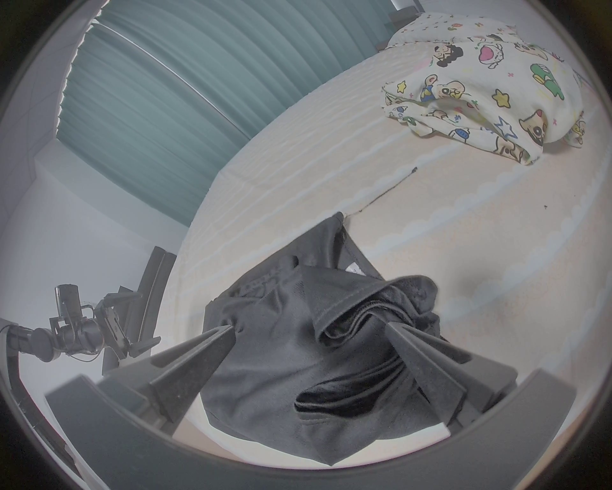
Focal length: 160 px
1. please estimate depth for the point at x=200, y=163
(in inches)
Approximately 57.1 inches.
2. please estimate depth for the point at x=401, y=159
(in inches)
Approximately 7.1 inches.
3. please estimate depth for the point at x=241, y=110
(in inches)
Approximately 43.6 inches.
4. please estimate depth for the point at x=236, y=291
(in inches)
Approximately 9.0 inches.
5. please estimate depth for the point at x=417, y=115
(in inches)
Approximately 6.7 inches.
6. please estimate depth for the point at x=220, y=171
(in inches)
Approximately 46.9 inches.
